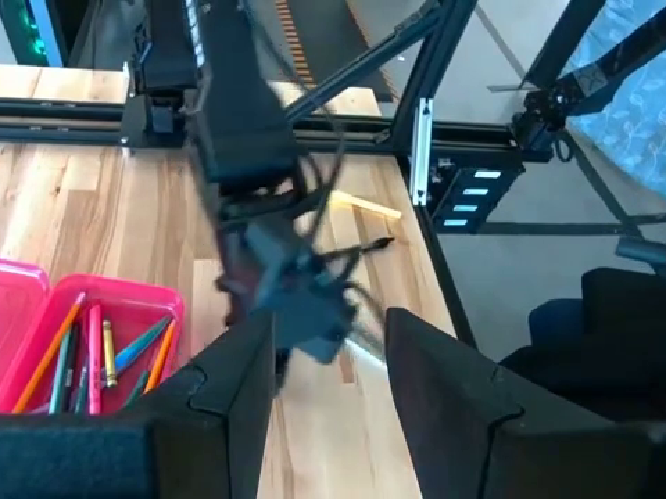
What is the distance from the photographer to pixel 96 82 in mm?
701

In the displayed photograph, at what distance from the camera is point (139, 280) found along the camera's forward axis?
0.510m

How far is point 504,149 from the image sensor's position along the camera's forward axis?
2.635ft

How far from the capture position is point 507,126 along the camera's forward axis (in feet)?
2.750

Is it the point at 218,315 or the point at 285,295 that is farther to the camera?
the point at 218,315

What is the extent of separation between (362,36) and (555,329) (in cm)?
228.1

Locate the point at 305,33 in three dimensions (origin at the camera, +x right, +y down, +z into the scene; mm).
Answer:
(-164, -1269, 2638)

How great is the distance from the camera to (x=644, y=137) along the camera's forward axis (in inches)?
96.69

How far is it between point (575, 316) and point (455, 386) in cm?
108.6

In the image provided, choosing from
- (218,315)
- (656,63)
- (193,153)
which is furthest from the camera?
(656,63)

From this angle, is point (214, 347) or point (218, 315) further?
point (218, 315)

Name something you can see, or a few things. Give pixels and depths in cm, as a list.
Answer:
- box (133, 313): 48.2 cm

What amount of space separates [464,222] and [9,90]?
816 millimetres

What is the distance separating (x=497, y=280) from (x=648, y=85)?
1.417 metres

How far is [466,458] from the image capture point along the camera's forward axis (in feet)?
0.229

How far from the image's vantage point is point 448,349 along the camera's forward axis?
8.2 centimetres

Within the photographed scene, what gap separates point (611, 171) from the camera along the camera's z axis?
254.2 centimetres

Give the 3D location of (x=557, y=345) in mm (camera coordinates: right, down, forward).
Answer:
(442, 192, 924)
